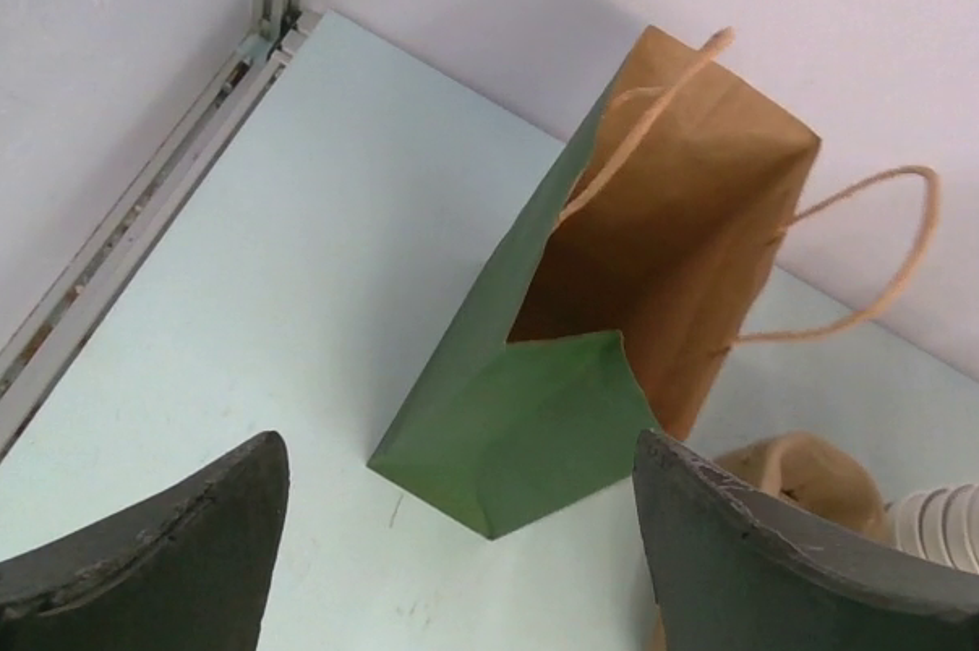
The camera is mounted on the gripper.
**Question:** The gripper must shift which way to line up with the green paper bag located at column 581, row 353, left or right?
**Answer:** Aligning the TCP with the green paper bag located at column 581, row 353 requires a shift to the right.

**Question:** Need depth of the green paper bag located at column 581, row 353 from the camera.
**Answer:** The green paper bag located at column 581, row 353 sits 29.4 centimetres from the camera.

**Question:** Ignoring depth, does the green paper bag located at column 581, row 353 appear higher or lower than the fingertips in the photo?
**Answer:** In the photo, the green paper bag located at column 581, row 353 appears higher than the fingertips.

